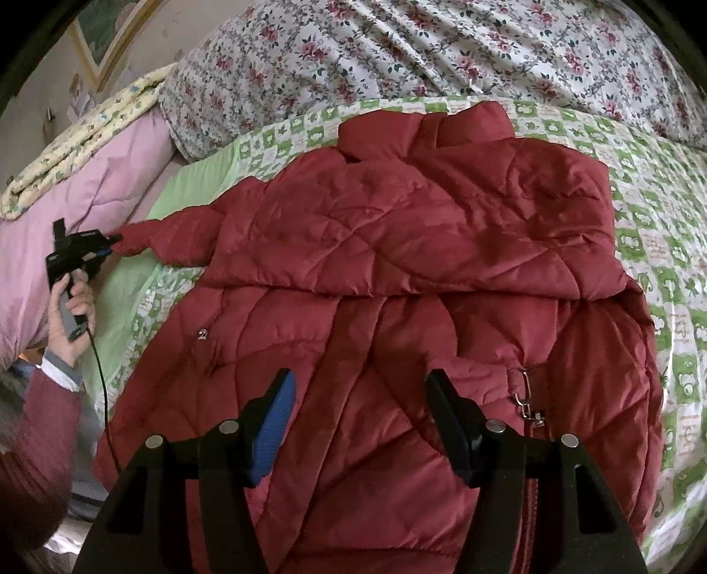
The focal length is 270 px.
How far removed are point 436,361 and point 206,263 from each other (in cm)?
36.0

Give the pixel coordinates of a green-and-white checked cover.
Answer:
(663, 247)

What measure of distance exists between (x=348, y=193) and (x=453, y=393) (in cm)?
20.2

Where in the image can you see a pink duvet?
(79, 208)

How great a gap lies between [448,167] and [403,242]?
0.099 meters

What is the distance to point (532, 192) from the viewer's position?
7.18 inches

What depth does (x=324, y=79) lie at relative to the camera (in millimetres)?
387

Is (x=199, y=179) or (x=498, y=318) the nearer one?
(x=498, y=318)

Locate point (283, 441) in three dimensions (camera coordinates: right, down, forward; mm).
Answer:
(-54, 101, 174)

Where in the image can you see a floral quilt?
(397, 49)

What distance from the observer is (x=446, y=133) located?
0.290 metres

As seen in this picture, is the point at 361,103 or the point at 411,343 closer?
the point at 411,343

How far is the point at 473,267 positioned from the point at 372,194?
116 millimetres

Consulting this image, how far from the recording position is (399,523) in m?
0.107

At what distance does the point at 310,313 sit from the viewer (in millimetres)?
221

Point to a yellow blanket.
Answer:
[84, 133]

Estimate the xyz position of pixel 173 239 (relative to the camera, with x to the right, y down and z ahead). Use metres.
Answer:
(-0.321, -0.110, 0.384)

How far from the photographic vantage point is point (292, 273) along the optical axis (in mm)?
227

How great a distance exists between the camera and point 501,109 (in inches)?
10.11

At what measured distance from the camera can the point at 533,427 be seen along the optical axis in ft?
0.382

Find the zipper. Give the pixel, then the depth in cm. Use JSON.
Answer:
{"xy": [524, 403], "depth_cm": 12.5}

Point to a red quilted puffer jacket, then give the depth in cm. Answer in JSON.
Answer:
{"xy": [397, 274], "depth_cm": 19.0}

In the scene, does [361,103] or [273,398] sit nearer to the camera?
[273,398]
